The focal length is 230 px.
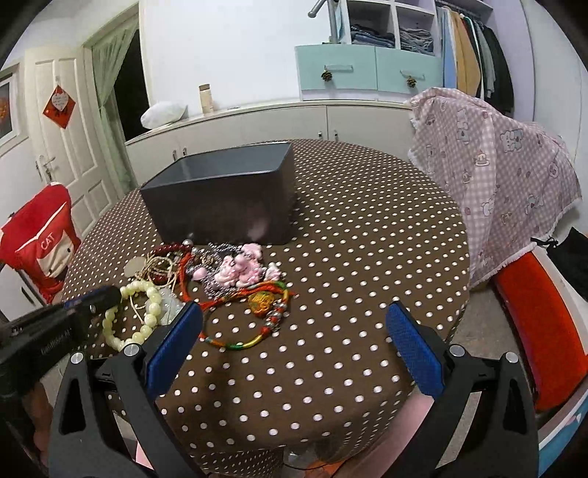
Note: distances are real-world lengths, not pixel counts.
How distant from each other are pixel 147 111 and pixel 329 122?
117.8 cm

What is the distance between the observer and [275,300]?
153mm

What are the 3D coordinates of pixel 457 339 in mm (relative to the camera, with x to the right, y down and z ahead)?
(656, 402, 665)

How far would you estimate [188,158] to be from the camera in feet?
0.79

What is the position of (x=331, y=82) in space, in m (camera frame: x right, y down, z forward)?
(0.174, -0.723, 0.857)

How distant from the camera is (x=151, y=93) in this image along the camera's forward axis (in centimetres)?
118.6

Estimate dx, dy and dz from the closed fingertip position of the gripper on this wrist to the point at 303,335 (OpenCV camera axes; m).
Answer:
(0.005, 0.022, 0.001)

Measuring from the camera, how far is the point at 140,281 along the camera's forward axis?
0.524ft

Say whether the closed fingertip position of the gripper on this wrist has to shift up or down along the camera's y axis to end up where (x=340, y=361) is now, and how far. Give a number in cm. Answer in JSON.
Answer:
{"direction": "down", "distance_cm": 3.2}

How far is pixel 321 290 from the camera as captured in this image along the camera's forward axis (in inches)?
6.16

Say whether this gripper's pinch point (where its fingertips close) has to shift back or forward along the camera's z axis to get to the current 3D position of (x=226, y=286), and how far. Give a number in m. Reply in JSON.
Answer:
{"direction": "forward", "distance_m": 0.030}

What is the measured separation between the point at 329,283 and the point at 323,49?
1074mm

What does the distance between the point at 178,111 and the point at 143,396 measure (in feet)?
5.34

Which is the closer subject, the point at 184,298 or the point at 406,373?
the point at 406,373

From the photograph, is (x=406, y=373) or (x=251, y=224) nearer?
(x=406, y=373)

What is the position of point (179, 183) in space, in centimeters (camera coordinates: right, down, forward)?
(-9.7, -4.7, 17.2)

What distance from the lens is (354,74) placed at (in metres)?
0.82

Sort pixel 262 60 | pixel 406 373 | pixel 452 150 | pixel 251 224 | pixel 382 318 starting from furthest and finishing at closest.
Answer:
pixel 262 60 → pixel 452 150 → pixel 251 224 → pixel 382 318 → pixel 406 373

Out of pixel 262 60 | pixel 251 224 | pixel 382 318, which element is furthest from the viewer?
pixel 262 60

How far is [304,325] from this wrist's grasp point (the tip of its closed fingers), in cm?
1.9

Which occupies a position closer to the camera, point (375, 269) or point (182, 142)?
point (375, 269)

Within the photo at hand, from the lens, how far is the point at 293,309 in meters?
0.15

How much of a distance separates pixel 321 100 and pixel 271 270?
93.0cm

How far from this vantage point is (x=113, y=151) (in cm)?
164.2

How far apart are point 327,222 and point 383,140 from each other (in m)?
0.90

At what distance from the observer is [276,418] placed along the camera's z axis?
8.9cm

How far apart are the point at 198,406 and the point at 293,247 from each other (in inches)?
5.67
